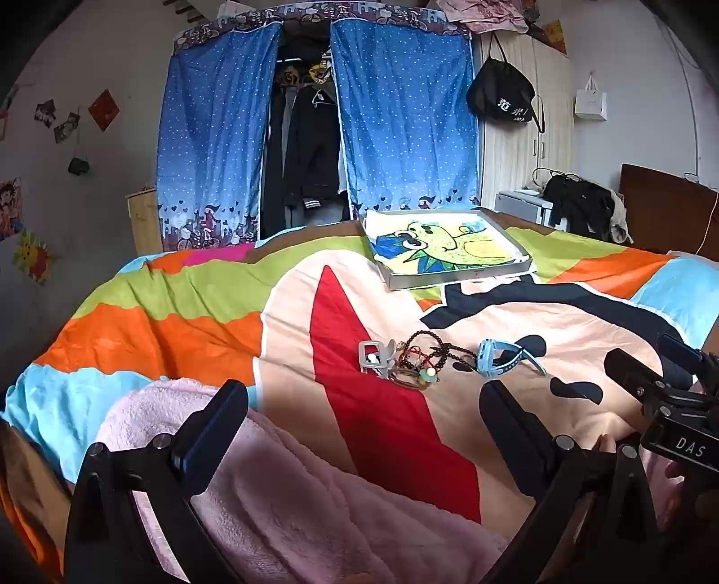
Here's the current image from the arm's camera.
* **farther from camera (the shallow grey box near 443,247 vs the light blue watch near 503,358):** the shallow grey box
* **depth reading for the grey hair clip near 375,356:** 36 centimetres
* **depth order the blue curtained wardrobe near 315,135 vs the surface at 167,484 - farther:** the blue curtained wardrobe near 315,135
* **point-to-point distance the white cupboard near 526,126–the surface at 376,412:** 157 centimetres
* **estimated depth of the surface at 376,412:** 26 centimetres
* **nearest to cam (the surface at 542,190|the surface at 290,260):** the surface at 290,260
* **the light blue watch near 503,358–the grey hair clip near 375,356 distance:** 19 centimetres
